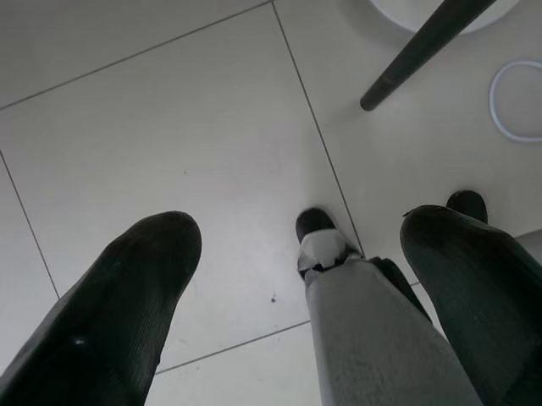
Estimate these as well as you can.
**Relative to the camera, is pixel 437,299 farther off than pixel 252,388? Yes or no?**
No

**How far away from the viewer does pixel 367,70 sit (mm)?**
618

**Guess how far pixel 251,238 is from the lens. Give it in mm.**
638

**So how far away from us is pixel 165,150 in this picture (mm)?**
626

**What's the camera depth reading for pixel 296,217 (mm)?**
627

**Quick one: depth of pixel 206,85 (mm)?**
618

